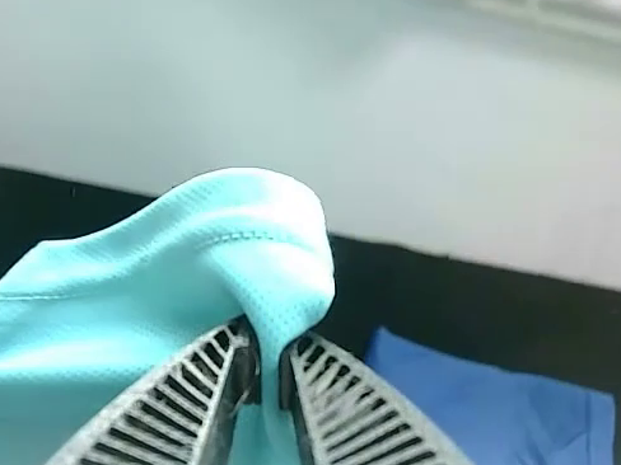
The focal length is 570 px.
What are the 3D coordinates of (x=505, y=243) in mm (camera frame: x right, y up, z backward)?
(182, -10, -535)

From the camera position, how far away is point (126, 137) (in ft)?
1.62

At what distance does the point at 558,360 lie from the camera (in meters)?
0.48

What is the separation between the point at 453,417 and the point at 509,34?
263 millimetres

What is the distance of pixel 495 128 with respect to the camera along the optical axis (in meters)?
0.43

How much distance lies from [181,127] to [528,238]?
0.32m

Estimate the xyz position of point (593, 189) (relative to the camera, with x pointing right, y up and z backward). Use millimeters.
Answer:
(226, 34, -462)

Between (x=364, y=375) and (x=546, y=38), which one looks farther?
(x=546, y=38)

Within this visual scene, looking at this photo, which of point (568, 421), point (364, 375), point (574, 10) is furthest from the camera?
point (568, 421)

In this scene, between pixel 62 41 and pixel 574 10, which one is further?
pixel 62 41

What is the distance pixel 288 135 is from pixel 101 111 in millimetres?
155

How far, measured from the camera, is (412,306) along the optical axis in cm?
48.3

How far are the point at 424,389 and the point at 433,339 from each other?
57mm

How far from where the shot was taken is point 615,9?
0.32m

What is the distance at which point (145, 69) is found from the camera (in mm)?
439

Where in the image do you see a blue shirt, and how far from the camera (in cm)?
[498,426], 41.1 cm

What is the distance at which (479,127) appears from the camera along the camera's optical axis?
0.44m

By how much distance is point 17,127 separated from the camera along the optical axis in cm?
49.8
